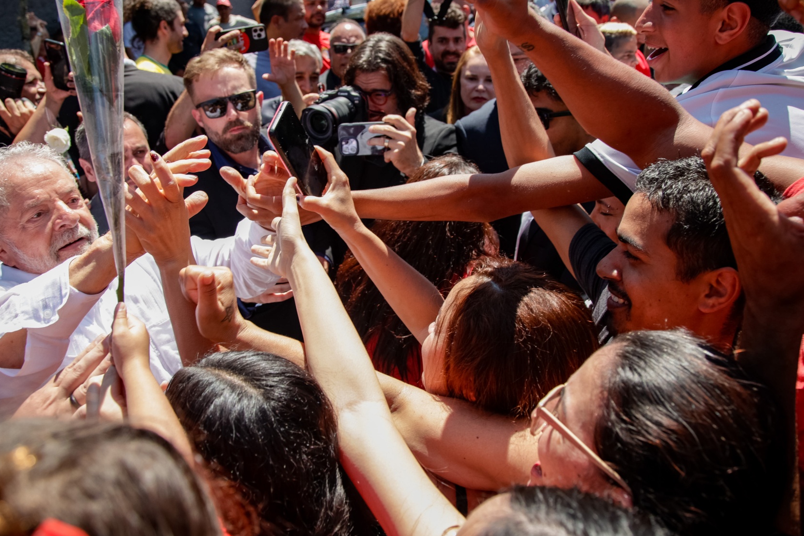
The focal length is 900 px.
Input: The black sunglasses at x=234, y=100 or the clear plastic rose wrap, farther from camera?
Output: The black sunglasses.
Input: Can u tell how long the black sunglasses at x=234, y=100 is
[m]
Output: 0.14 m.
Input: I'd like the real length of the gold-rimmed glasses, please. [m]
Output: 0.14 m.
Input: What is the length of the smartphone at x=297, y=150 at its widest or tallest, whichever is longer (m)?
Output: 0.15 m.
